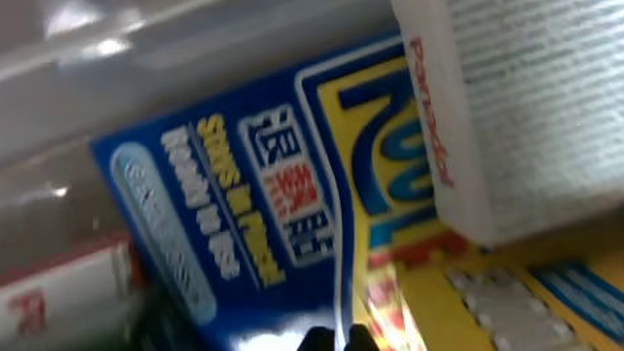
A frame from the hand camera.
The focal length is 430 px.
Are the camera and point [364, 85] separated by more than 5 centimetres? Yes.
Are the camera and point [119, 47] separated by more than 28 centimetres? No.
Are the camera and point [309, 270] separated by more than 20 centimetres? No.
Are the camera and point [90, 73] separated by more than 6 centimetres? Yes.
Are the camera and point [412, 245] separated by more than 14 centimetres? No.
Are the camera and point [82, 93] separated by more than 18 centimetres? No.
